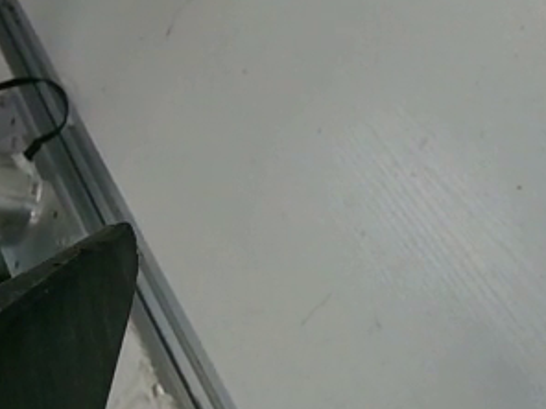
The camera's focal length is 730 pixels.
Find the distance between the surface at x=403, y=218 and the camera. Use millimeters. The depth is 423 millimeters.
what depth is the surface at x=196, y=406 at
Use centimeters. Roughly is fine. Roughly 50 centimeters.
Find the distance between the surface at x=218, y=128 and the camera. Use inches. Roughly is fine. Approximately 21 inches.
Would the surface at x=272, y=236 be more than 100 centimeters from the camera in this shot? no
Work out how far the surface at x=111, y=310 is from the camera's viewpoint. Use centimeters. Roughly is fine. Its depth is about 14 centimeters.
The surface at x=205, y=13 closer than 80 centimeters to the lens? yes
